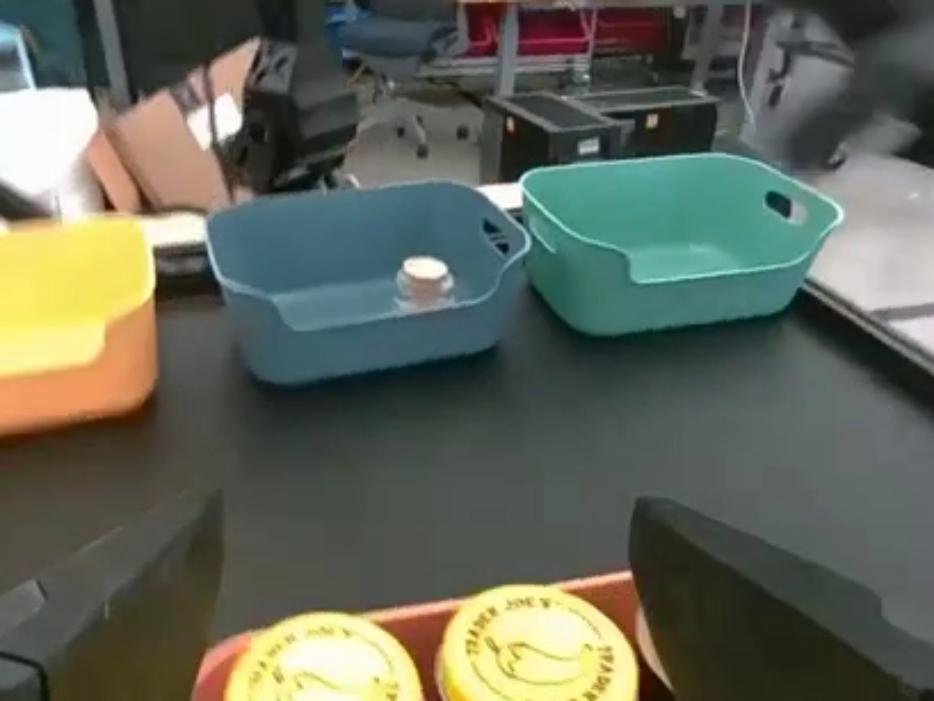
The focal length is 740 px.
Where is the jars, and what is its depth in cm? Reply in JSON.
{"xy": [537, 672], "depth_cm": 18.2}
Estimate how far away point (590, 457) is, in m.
0.42
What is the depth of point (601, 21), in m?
4.24
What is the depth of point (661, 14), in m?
4.27
